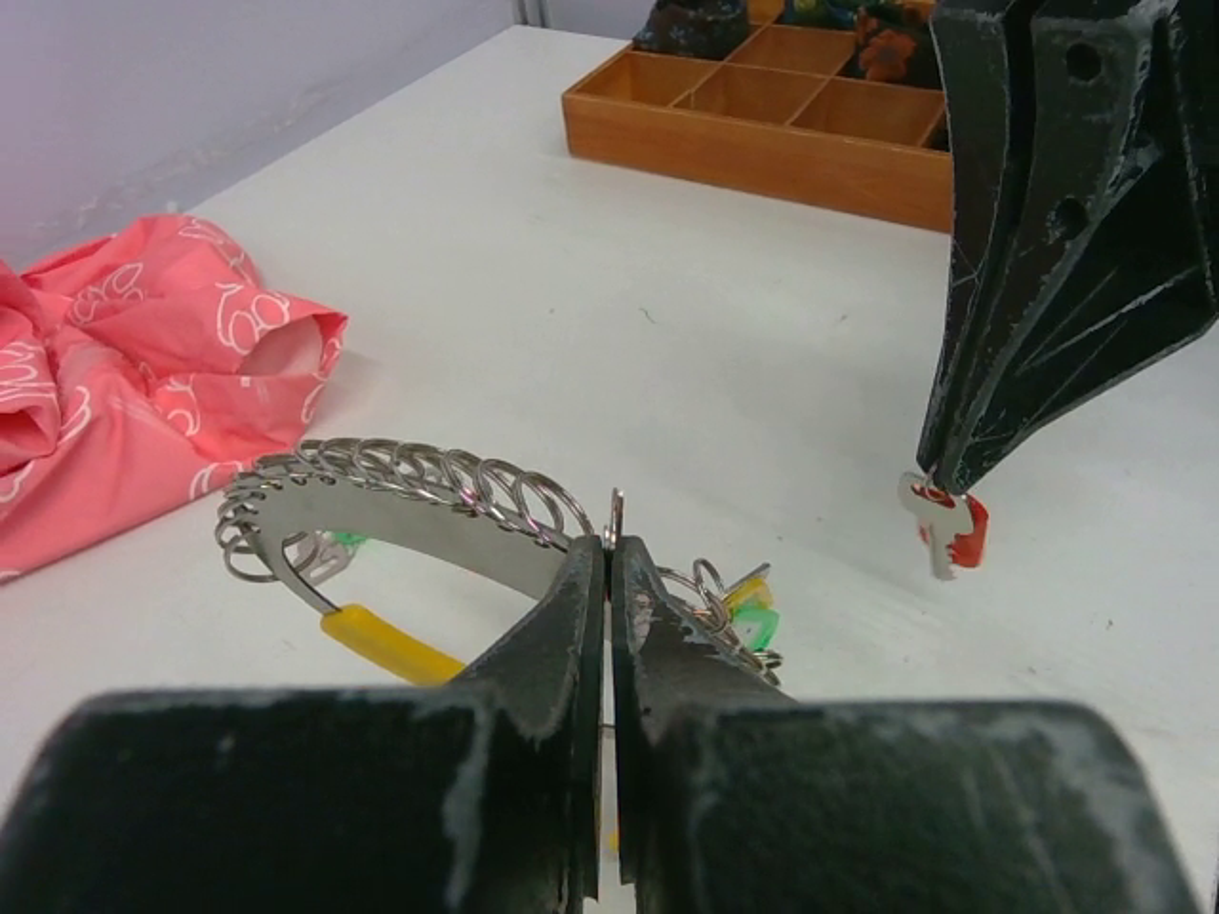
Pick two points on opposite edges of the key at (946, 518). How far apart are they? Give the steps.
Real size ≈ 1.5 cm
Opposite edges: (923, 529), (968, 508)
Apparent size = √((968 - 923)² + (529 - 508)²) = 50 px
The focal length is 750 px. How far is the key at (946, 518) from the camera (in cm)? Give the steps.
Distance from the camera = focal length × real size / apparent size = 750 × 1.5 / 50 = 22.5 cm
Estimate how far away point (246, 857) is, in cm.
2.9
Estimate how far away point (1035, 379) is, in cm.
18.8
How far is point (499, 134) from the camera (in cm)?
61.2
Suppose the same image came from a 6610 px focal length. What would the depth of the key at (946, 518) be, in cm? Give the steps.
Distance from the camera = focal length × real size / apparent size = 6610 × 1.5 / 50 = 198.3 cm
